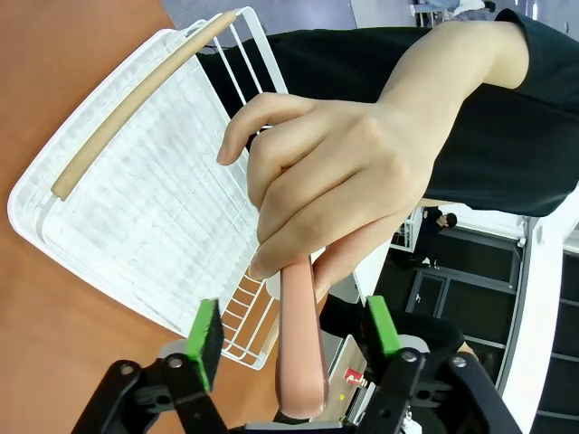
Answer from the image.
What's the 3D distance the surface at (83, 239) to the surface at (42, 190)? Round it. around 0.08m
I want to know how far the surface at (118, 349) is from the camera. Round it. around 0.40m
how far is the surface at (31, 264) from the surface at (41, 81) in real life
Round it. around 0.19m
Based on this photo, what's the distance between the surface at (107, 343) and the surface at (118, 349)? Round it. around 0.02m
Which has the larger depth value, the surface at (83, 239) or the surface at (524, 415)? the surface at (524, 415)
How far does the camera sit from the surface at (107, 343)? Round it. around 0.38m
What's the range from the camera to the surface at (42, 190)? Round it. around 0.27m
